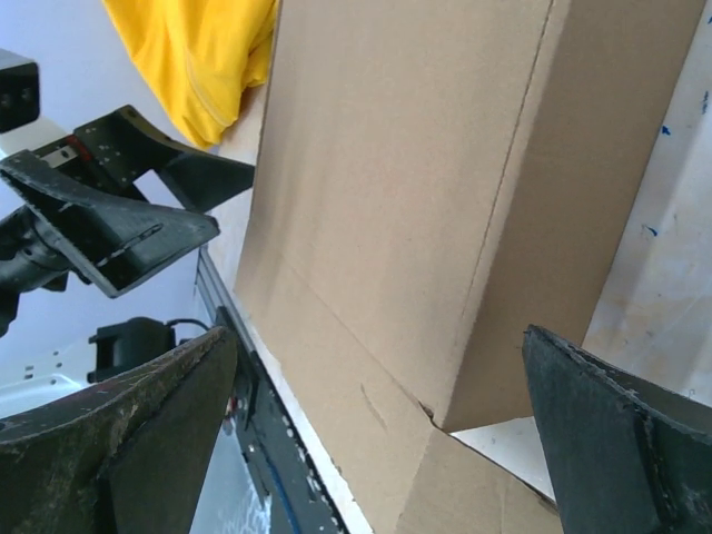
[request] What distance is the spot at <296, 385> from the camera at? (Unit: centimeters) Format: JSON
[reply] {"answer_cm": 26.7}
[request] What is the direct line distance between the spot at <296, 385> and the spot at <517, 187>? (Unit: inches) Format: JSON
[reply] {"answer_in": 7.0}
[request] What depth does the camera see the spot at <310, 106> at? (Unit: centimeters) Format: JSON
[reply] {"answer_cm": 27.1}
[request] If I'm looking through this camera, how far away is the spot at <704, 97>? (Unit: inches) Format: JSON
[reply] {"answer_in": 5.7}
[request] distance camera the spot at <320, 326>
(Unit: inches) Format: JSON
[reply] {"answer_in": 9.6}
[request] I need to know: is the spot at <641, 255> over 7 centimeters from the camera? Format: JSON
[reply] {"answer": true}
